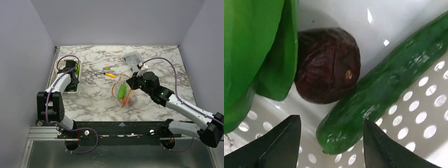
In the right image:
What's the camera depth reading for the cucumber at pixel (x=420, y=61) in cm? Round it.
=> 16 cm
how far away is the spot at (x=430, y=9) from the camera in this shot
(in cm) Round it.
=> 18 cm
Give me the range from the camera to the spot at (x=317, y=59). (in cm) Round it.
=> 14 cm
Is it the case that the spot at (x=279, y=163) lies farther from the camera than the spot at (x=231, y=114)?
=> No
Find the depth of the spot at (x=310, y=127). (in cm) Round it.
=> 21 cm
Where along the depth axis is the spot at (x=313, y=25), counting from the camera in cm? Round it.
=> 18 cm
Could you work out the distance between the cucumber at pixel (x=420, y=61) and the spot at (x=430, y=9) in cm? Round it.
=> 4 cm
